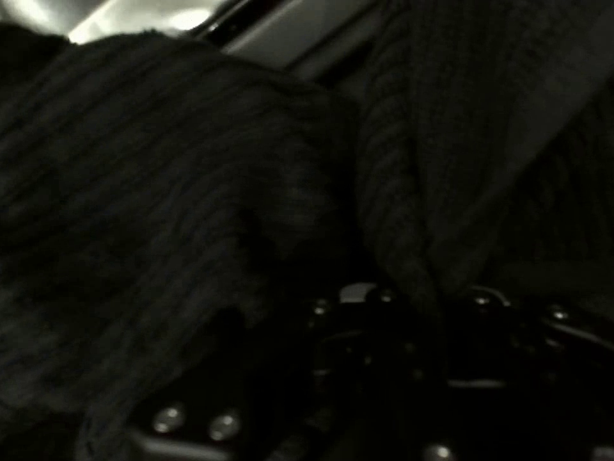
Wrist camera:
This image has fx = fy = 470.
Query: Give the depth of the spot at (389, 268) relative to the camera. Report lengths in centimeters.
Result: About 13.2 centimeters.
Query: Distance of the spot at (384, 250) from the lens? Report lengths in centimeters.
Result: About 13.3 centimeters.
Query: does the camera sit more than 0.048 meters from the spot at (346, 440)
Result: Yes.
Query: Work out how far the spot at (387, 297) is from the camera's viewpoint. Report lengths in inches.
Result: About 5.0 inches.
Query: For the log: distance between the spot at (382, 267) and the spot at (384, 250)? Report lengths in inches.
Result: About 0.2 inches.
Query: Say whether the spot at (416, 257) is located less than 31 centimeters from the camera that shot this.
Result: Yes.
